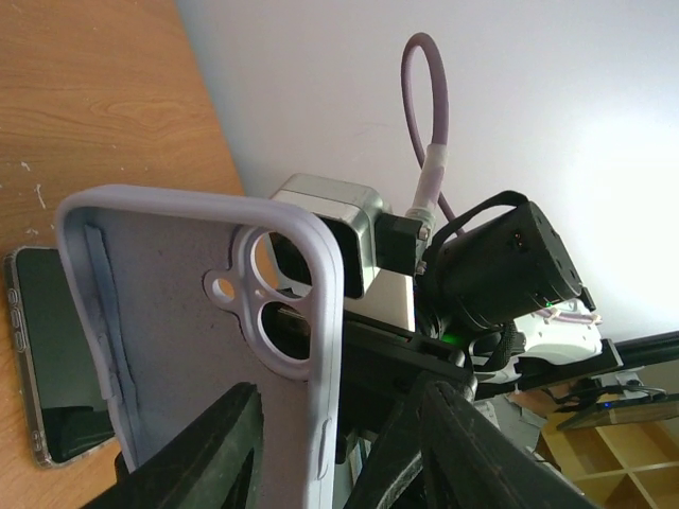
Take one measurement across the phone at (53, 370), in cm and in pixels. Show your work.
True size ≈ 14.7 cm
Edges: (20, 248), (77, 458)
Apparent size = √((77 - 20)² + (458 - 248)²) = 218 px
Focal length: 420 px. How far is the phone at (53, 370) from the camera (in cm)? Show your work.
Distance from the camera = focal length × true size / apparent size = 420 × 14.7 / 218 = 28.3 cm
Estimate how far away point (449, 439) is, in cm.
7.0
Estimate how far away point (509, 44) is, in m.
0.658
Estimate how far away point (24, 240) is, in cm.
29.4
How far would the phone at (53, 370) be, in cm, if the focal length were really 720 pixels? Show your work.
Distance from the camera = focal length × true size / apparent size = 720 × 14.7 / 218 = 48.6 cm
